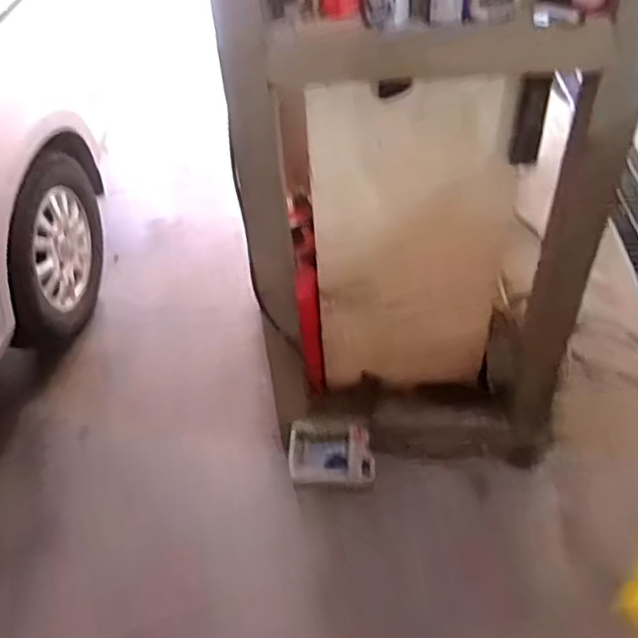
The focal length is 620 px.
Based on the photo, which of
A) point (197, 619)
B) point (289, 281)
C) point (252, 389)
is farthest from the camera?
point (252, 389)

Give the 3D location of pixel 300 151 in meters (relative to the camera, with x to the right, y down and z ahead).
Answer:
(-0.038, -0.342, 1.212)

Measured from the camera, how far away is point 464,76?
1.068m

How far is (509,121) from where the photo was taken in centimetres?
113.9

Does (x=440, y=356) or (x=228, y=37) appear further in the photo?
(x=440, y=356)

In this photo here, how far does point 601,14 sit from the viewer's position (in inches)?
35.70

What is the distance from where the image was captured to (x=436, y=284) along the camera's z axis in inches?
57.14

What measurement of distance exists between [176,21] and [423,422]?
5.920 feet

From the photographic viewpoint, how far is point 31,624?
1402 millimetres

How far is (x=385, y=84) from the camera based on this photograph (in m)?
1.087

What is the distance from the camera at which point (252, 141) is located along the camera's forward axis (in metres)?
1.081

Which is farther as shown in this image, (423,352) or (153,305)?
(153,305)

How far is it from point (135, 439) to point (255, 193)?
0.883 m

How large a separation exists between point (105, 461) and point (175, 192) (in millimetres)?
1245

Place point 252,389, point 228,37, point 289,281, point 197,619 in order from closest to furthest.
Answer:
point 228,37, point 289,281, point 197,619, point 252,389

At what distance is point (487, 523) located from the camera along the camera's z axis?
5.055 feet

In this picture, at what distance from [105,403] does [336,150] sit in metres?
1.051

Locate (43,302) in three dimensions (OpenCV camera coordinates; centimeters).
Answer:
(-80.2, -5.2, 173.7)

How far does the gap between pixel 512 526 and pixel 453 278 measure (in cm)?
58.6

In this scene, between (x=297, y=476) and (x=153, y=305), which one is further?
(x=153, y=305)

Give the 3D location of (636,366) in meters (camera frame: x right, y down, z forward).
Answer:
(0.841, 0.112, 1.769)

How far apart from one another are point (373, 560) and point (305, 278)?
667 mm

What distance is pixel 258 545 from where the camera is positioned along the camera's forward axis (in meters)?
1.542
